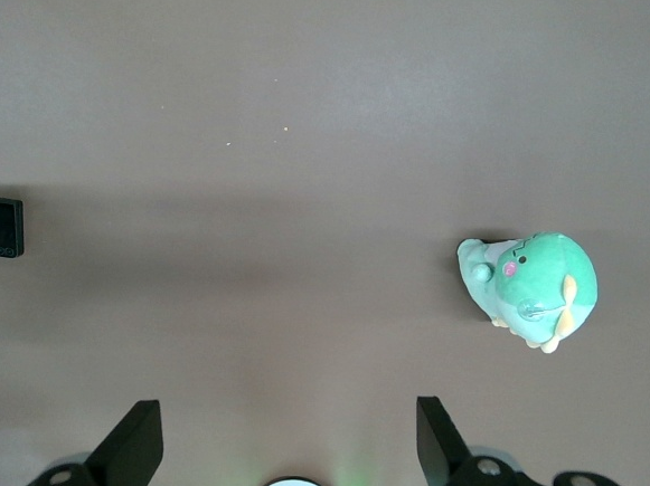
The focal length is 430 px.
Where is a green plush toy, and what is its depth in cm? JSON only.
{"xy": [533, 285], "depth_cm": 45.4}
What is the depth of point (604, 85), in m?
0.559
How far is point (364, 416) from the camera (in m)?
0.687
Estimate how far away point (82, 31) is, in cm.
55.3
